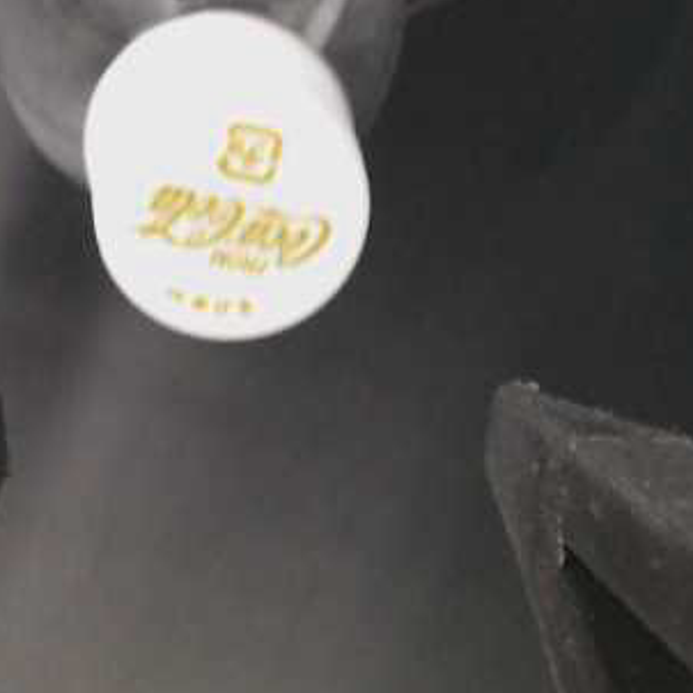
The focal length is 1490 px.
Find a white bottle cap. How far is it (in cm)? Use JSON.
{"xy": [228, 182], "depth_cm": 15.3}
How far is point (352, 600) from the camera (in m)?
0.373
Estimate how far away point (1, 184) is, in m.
0.324
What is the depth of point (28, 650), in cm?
37.5
